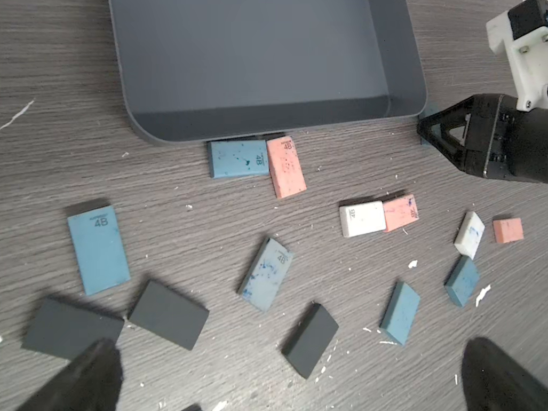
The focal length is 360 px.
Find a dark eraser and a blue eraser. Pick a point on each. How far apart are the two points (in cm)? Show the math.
Dark eraser: pixel (166, 314), depth ≈ 22.3 cm
Blue eraser: pixel (102, 262), depth ≈ 21.0 cm
Difference across the image ≈ 4.7 cm
Depth difference = 22.3 - 21.0 = 1.3 cm
Straight-line distance = sqrt(difference across the image^2 + depth difference^2) = sqrt(4.7^2 + 1.3^2) = 4.9 cm
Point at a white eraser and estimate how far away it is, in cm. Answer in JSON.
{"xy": [362, 218], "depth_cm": 31.9}
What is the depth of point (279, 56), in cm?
31.2
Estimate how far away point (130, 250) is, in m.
0.227
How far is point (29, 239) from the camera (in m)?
0.202
